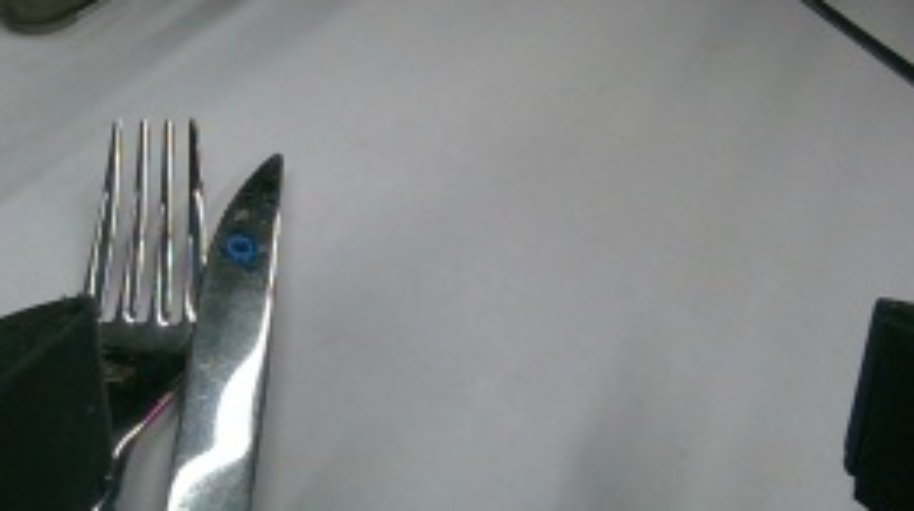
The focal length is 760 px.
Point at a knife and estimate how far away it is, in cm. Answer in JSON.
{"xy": [225, 379], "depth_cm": 13.9}
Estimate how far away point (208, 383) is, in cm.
13.8
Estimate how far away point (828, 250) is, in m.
0.185
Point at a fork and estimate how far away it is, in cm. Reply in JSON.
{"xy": [145, 229], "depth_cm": 16.4}
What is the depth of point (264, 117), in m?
0.192
